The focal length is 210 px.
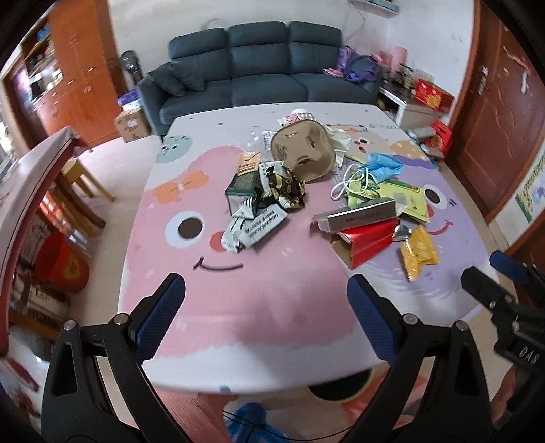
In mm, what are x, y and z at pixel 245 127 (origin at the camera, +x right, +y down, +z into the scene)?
(-49, -197, 442)

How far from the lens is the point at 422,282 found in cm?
21.1

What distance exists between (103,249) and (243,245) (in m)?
1.197

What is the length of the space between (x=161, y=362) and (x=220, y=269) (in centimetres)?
13.8

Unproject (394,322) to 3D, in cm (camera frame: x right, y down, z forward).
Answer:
(5.0, 4.2, 6.3)

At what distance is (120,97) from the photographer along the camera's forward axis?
1514mm

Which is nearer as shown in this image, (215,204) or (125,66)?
(215,204)

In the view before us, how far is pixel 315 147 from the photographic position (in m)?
0.279

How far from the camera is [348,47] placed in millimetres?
1463

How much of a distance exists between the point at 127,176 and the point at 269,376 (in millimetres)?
1680

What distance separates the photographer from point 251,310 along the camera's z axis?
0.212 metres

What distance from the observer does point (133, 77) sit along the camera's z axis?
1585mm

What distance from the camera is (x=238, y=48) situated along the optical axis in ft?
4.676

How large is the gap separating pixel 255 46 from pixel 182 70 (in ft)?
2.319

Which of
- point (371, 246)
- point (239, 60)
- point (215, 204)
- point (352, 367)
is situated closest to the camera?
point (352, 367)

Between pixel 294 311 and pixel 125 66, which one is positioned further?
pixel 125 66

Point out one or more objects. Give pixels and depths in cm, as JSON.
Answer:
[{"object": "cup carrier", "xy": [302, 150], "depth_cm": 27.8}, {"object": "cartoon-printed bench", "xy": [272, 313], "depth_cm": 20.9}]

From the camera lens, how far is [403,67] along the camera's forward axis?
1.410 m
